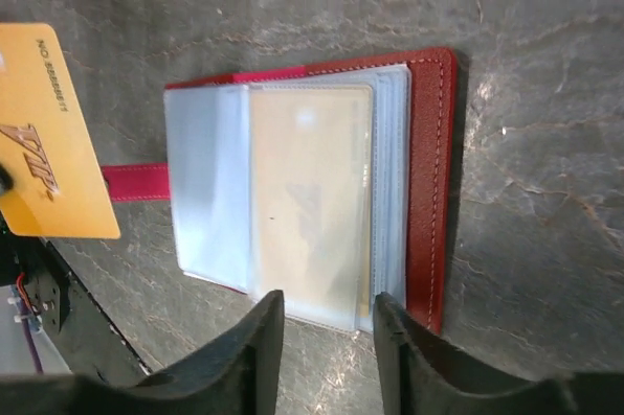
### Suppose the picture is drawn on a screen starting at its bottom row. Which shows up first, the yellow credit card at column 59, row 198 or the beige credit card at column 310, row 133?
the yellow credit card

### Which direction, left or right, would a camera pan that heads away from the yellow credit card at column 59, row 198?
right

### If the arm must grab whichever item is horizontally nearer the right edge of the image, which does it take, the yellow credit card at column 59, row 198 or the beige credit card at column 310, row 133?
the beige credit card

